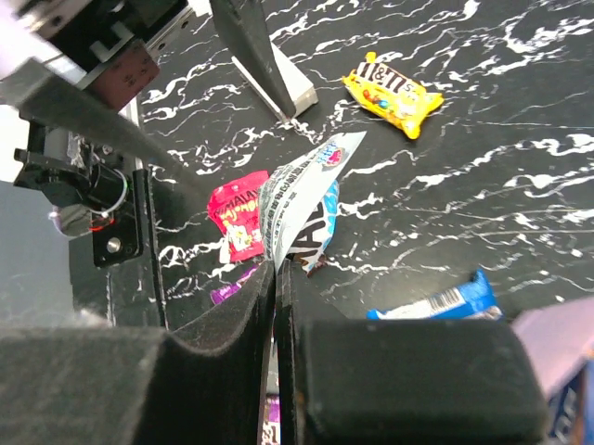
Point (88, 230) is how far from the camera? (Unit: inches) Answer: 19.8 inches
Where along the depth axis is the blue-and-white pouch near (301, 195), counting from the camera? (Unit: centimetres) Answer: 13.8 centimetres
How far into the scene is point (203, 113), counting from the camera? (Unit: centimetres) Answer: 51.2 centimetres
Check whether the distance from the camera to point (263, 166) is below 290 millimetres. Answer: no
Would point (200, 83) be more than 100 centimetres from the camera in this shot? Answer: no
